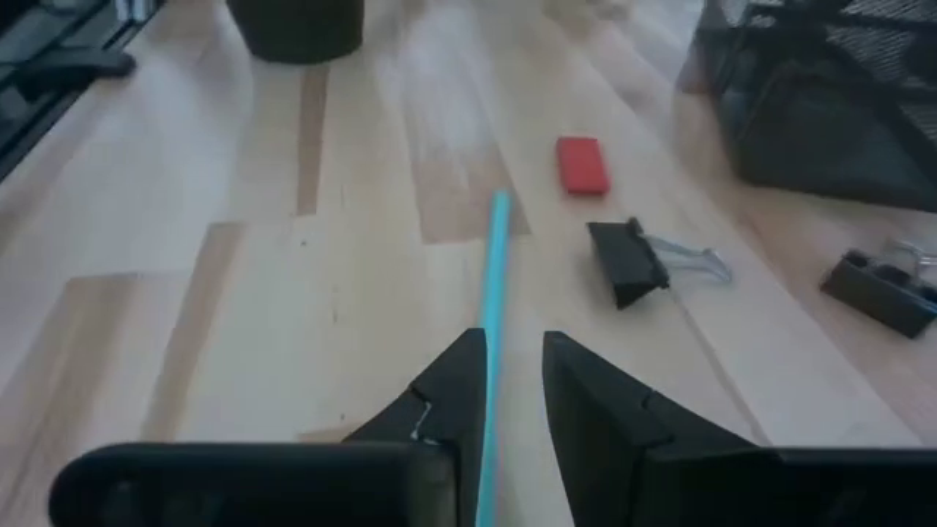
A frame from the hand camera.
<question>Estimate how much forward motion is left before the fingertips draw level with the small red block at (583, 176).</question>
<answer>In the gripper's forward direction, the gap from the tips to the small red block at (583, 176) measures 12.4 centimetres.</answer>
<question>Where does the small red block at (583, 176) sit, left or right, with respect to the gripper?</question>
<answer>In this image, the small red block at (583, 176) sits on the gripper's right.</answer>
